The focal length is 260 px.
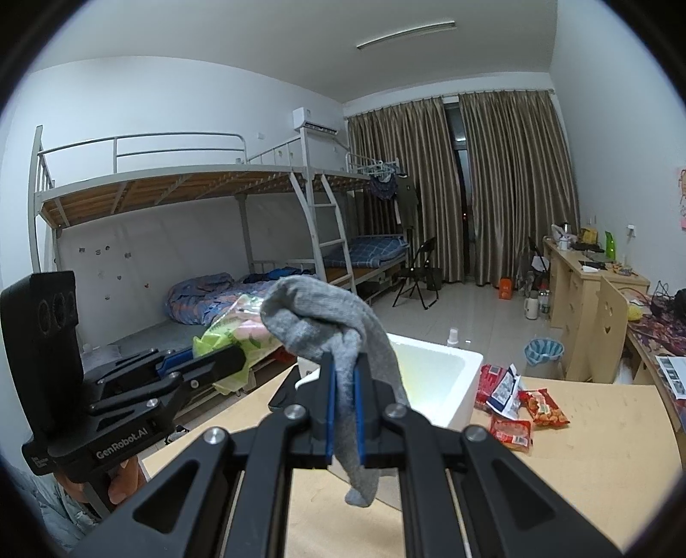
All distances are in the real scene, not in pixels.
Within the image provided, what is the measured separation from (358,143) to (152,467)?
172.36 inches

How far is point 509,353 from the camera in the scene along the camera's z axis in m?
1.705

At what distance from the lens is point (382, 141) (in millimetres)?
3505

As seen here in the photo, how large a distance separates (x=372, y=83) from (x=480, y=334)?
364.4cm

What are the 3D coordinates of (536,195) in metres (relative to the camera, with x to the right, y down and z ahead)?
(2.457, -1.227, 2.511)

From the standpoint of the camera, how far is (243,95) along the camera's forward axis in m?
2.268

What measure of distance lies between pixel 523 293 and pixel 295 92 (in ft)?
13.245

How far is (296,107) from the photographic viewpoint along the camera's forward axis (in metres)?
2.924

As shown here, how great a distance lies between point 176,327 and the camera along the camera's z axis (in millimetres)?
1687

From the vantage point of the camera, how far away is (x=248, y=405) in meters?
0.490

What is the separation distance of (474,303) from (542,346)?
4.895 ft

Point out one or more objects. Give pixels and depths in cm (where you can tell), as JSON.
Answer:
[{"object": "pale wood table", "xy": [600, 450]}, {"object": "blue bin", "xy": [543, 351], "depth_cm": 130.0}, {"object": "grey sock", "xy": [325, 326], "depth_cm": 12.8}]

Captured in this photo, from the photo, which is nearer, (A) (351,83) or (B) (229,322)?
(B) (229,322)

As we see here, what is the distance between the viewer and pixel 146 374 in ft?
0.469

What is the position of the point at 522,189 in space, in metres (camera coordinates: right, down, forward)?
(2.288, -1.312, 2.591)

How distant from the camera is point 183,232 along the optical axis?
2.027 meters

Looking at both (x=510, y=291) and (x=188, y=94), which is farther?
(x=510, y=291)

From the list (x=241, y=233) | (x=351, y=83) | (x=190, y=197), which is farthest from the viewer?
(x=351, y=83)
